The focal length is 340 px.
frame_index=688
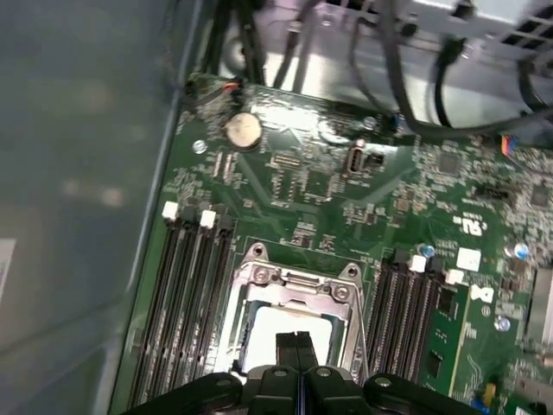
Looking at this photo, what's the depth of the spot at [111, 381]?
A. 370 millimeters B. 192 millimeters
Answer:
B
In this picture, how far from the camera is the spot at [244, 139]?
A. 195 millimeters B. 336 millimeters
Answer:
A
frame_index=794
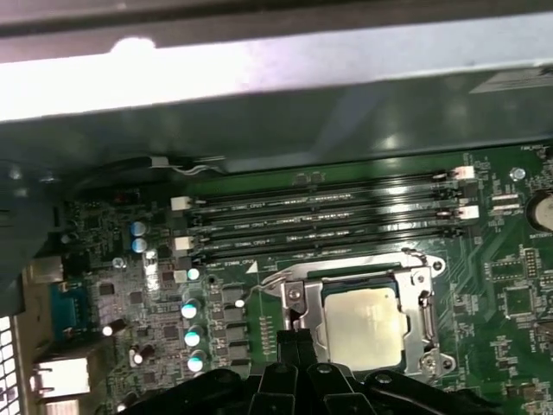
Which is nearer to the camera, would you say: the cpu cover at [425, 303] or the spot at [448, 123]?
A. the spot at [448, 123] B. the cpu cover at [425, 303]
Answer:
A
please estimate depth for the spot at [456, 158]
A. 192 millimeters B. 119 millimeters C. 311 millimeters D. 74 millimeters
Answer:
A
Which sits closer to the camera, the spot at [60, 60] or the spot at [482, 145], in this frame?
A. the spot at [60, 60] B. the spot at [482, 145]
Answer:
A
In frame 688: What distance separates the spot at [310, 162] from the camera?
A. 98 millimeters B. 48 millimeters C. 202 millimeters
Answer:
C
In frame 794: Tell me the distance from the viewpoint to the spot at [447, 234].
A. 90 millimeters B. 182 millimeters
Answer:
B
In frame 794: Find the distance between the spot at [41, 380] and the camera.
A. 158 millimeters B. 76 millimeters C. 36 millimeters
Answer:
A
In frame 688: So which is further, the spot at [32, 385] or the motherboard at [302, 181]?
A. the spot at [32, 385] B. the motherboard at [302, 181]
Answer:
B
